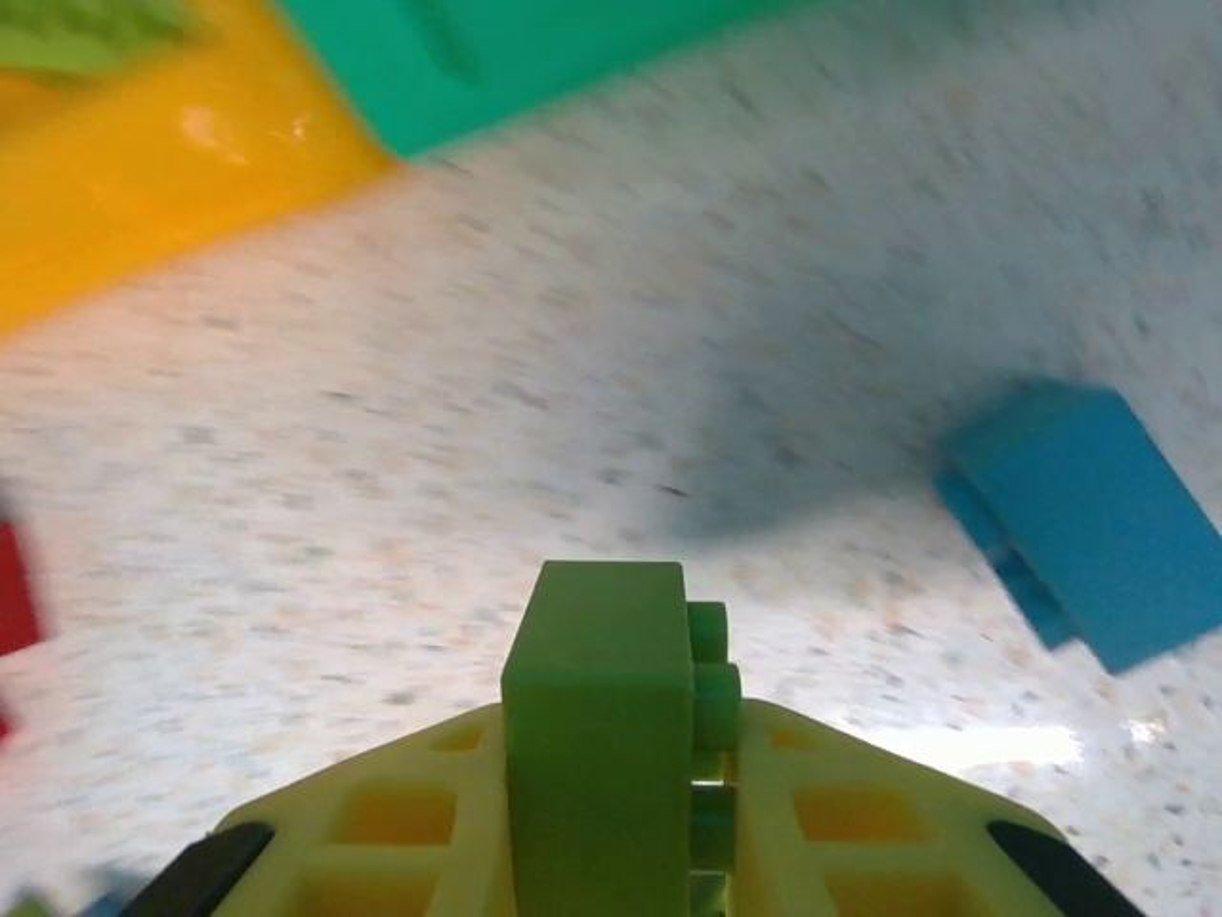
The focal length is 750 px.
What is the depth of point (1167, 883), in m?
0.12
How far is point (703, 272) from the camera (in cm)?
13.0
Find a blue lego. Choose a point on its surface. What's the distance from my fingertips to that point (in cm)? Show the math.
Where the fingertips would meet: at (624, 743), depth ≈ 9.3 cm
Blue lego: at (1100, 545), depth ≈ 9.1 cm
Forward = object depth - fingertip depth = 9.1 - 9.3 = -0.2 cm
Right of the fingertips ≈ 5.8 cm
Down from the fingertips ≈ -2.5 cm
Total distance = sqrt(forward^2 + right^2 + down^2) = sqrt((-0.2)^2 + 5.8^2 + (-2.5)^2) = 6.3 cm
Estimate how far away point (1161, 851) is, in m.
0.12
